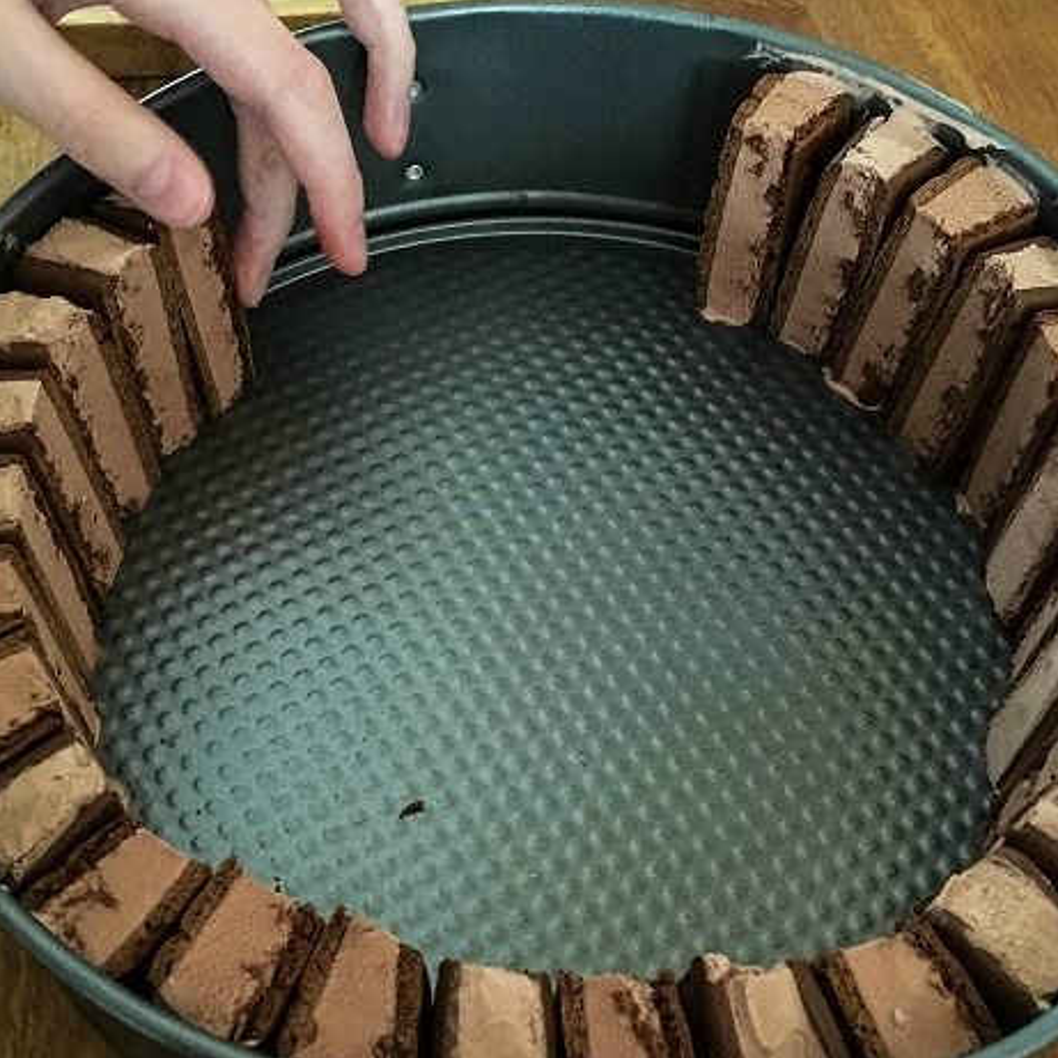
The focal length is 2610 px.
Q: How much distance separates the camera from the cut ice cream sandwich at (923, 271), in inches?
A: 20.8 inches.
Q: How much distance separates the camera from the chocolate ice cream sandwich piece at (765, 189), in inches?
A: 21.2 inches.
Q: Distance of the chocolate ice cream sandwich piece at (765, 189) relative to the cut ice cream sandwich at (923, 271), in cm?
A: Approximately 3.8 centimetres.
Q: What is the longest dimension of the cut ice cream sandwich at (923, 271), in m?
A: I'd say 0.056 metres.
